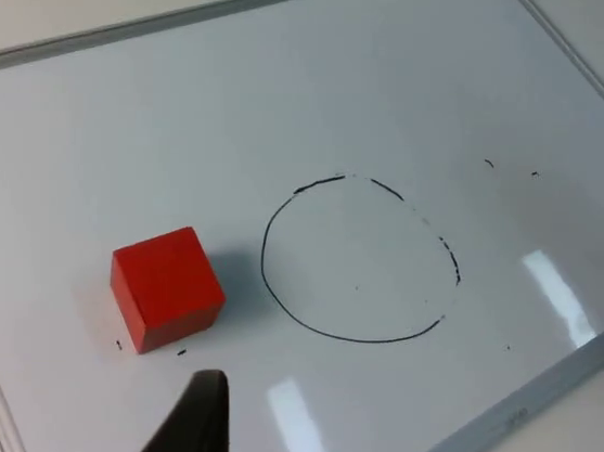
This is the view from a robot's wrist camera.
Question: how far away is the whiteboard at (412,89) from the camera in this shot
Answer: 0.575 m

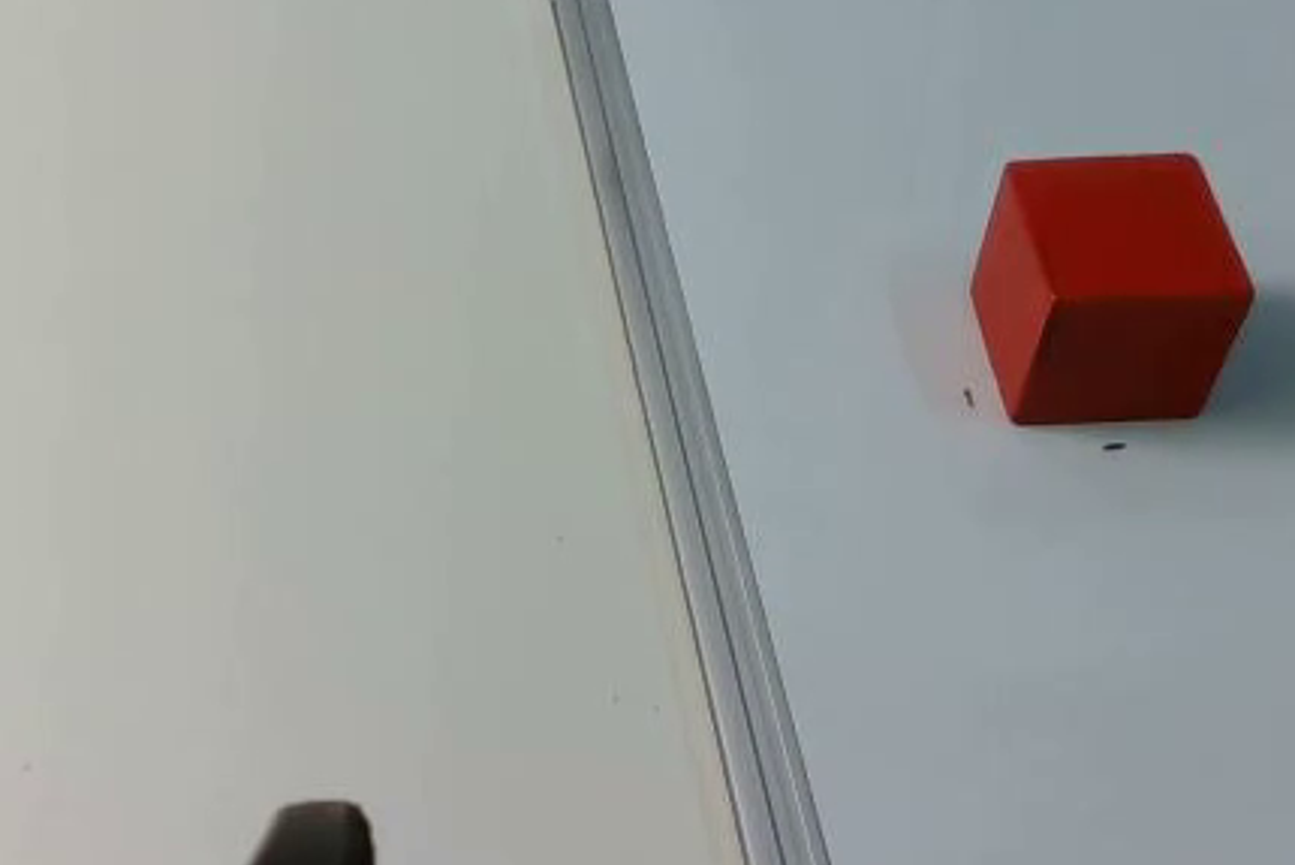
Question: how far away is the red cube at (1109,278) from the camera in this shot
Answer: 0.446 m

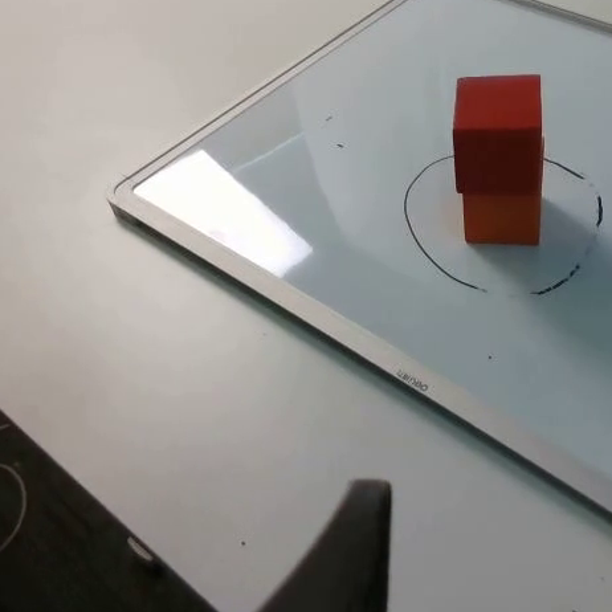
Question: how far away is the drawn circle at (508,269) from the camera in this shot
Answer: 0.517 m

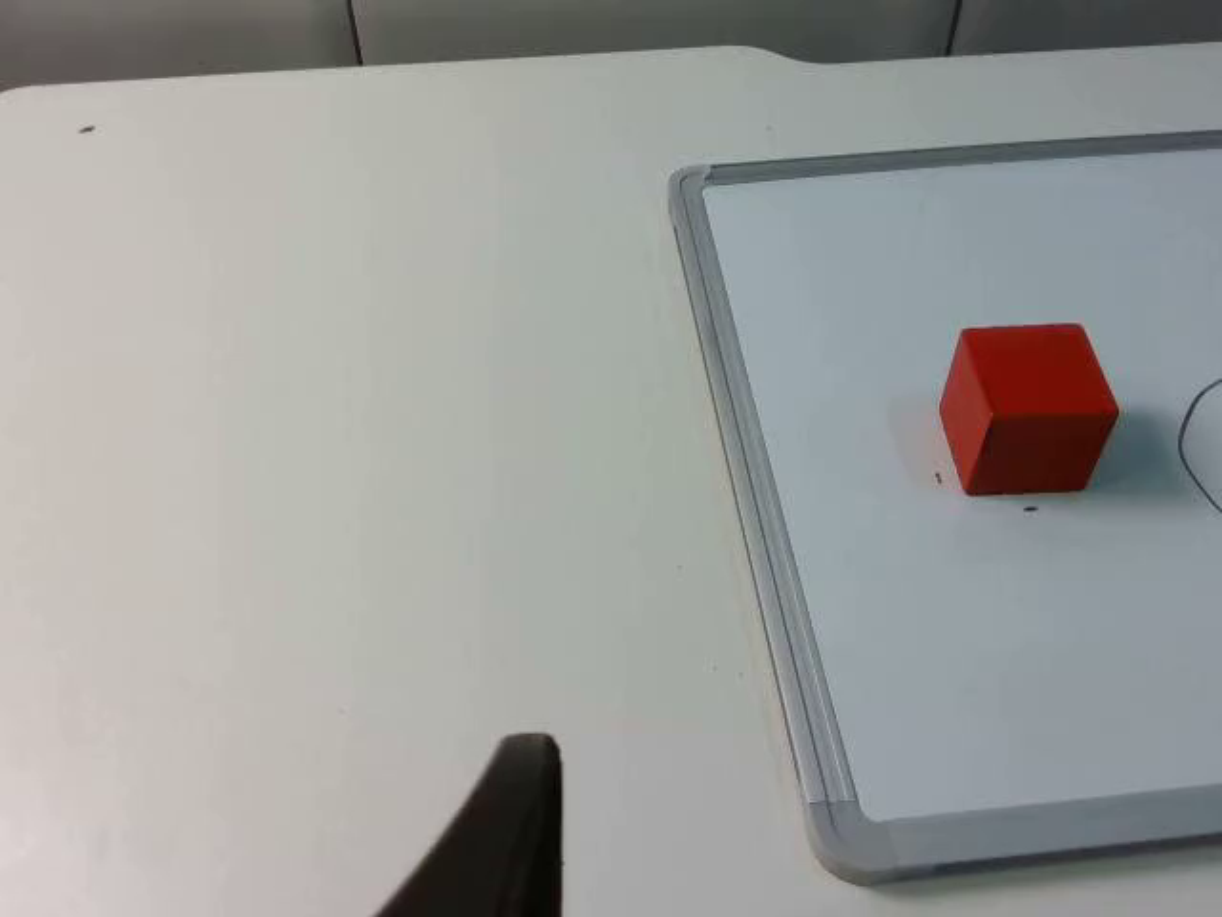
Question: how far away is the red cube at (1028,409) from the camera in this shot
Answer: 0.444 m

